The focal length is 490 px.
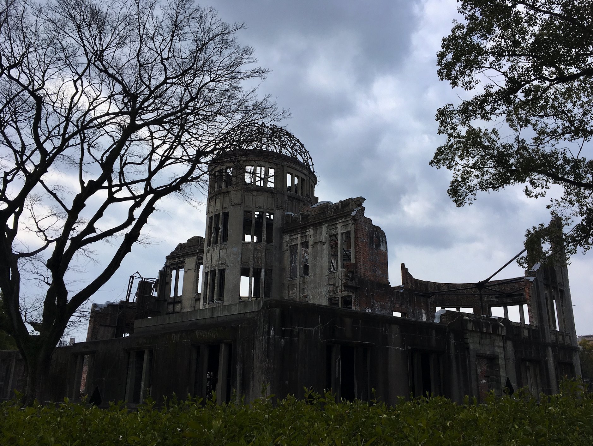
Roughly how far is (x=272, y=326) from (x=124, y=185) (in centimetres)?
782

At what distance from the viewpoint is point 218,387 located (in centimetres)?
1316

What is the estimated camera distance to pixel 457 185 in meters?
15.7

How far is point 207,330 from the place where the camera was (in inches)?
557

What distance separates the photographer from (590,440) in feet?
16.1

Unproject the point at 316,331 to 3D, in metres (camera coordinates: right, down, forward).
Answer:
(0.55, 2.92, 13.25)

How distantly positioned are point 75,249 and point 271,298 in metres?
7.28

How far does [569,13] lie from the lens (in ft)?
39.3

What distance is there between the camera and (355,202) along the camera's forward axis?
2805 cm

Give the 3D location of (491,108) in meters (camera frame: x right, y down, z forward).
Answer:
(5.49, -3.22, 13.86)

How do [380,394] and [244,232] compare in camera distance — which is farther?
[244,232]

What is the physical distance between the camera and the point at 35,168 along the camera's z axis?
52.1 ft

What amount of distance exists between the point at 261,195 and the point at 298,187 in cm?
279

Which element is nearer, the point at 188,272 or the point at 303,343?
the point at 303,343

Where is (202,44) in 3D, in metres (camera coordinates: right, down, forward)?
(-3.15, -6.01, 16.55)

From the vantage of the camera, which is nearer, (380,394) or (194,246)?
(380,394)

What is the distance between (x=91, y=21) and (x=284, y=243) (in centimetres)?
1888

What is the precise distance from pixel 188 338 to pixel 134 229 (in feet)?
15.0

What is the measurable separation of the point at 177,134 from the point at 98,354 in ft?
28.4

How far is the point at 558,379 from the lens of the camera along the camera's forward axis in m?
24.9

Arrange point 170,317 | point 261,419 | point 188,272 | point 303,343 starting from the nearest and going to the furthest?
point 261,419
point 303,343
point 170,317
point 188,272

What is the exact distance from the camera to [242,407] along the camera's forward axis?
5.31 meters

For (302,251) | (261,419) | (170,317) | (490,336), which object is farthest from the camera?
(302,251)
